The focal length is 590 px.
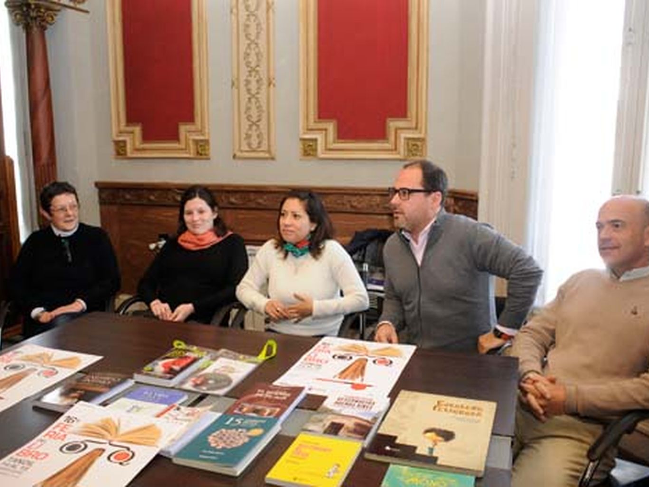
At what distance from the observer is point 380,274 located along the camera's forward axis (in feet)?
11.1

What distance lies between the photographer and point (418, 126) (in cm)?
360

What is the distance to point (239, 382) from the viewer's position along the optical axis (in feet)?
5.42

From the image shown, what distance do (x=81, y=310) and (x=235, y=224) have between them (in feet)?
4.61

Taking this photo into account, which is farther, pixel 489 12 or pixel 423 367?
pixel 489 12

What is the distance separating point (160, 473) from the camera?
47.6 inches

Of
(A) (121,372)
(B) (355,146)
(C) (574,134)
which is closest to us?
(A) (121,372)

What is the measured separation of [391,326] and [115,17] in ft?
10.6

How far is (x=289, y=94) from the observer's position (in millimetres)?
3869

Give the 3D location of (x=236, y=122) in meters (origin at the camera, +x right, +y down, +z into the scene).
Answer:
(-0.60, -0.82, 4.02)

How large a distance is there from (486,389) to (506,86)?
1974mm

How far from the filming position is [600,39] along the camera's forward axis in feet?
9.07

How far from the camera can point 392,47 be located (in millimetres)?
3580

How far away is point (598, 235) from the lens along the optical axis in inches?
79.0

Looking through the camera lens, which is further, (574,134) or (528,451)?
(574,134)

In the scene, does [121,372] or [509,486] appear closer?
[509,486]

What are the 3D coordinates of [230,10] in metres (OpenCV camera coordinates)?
(-0.61, -1.53, 3.89)

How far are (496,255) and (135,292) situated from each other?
304cm

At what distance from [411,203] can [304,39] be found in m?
1.87

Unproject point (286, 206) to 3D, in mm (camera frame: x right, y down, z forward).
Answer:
(-171, -166, 2685)

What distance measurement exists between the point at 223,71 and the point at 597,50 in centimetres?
233

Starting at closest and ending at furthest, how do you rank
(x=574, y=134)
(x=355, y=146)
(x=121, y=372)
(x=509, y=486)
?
(x=509, y=486), (x=121, y=372), (x=574, y=134), (x=355, y=146)

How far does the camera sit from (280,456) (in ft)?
4.13
